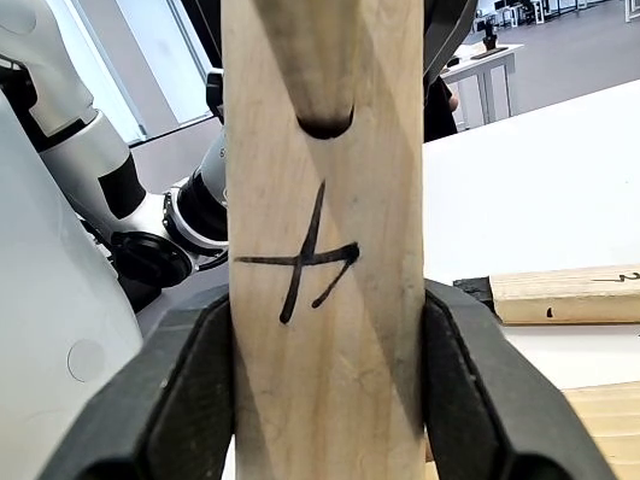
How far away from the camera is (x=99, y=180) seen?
0.297m

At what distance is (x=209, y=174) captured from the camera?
11.52 inches

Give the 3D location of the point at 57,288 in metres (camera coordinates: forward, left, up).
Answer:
(0.188, 0.137, -0.026)

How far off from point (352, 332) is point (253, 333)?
0.070 feet

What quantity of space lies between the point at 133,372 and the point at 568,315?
9.83 inches

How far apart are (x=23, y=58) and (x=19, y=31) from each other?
0.58 inches

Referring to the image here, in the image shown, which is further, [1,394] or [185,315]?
[1,394]

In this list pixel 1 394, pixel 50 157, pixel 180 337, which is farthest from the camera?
pixel 50 157

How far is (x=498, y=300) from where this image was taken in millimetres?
241

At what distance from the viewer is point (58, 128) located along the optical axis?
270mm

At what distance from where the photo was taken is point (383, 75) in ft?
0.246

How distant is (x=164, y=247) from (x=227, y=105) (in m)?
0.277

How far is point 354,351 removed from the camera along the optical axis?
0.076 meters

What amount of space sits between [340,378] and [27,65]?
289 millimetres

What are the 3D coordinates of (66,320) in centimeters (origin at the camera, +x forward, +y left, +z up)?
(18.6, 13.2, -4.2)

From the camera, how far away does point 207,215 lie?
31.1 cm

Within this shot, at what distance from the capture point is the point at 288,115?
0.251 ft

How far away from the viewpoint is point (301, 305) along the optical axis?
76mm

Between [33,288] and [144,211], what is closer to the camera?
[33,288]

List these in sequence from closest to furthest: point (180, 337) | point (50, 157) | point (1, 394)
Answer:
point (180, 337) < point (1, 394) < point (50, 157)

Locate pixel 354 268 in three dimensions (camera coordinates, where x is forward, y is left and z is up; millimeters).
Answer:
(75, -7, -6)

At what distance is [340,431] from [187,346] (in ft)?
0.122

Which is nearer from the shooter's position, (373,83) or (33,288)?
(373,83)
